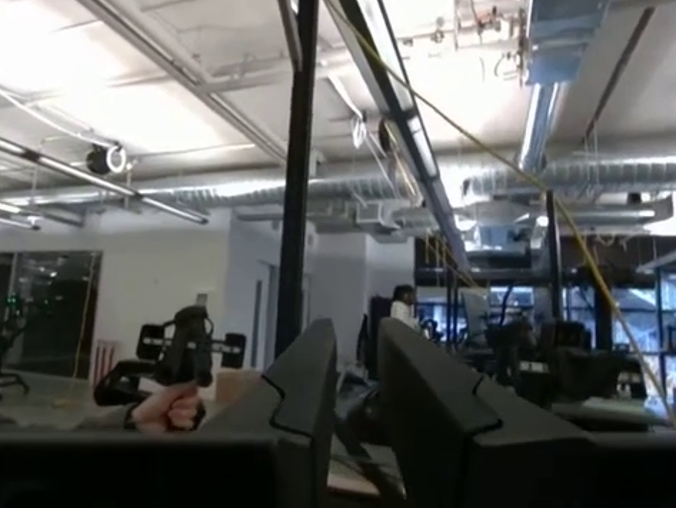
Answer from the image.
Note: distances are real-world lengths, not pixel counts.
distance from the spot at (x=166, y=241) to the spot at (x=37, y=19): 295 centimetres.
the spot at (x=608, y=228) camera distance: 506 centimetres.
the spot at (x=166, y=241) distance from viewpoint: 556 centimetres.
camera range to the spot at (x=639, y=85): 345 centimetres.
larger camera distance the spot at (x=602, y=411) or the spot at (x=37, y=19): The spot at (x=37, y=19).
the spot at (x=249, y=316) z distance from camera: 559 centimetres.
